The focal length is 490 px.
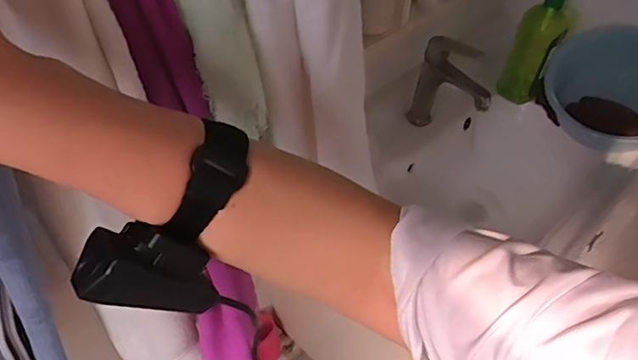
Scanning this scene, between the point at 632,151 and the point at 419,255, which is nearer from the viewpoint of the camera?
the point at 419,255

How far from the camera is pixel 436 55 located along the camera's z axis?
3.184 ft

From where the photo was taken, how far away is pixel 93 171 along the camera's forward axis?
21.8cm

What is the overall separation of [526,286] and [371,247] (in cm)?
8.3

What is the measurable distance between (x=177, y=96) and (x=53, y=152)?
0.139 m

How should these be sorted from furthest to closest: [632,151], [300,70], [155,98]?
1. [632,151]
2. [300,70]
3. [155,98]

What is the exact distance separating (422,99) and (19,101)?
92.1cm

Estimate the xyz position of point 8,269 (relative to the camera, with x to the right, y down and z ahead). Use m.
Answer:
(-0.216, 0.062, 0.343)

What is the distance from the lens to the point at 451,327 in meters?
0.255

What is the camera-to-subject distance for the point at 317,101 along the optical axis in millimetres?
424

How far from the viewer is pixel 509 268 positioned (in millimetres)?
253

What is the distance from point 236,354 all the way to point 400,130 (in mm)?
726

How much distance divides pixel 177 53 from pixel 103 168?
0.444ft

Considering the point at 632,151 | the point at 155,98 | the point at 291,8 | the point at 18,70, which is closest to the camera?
the point at 18,70

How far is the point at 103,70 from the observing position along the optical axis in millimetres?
296

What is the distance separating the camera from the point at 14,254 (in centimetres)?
34.1

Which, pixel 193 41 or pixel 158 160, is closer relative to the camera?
pixel 158 160

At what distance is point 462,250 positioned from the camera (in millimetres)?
276

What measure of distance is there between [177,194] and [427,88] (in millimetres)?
854

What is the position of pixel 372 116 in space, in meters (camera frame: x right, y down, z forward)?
(0.121, -0.144, 1.123)

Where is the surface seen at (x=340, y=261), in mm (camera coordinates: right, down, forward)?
(12, 47, 282)

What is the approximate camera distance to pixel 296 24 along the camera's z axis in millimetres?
383

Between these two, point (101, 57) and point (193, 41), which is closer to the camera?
point (101, 57)
